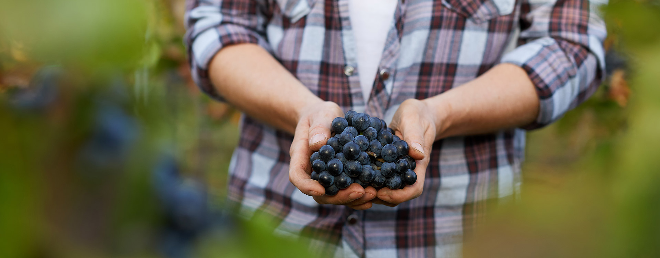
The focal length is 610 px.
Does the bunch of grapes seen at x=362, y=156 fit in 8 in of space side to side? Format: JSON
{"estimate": true}

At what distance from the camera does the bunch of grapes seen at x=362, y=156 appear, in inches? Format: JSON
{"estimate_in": 30.1}

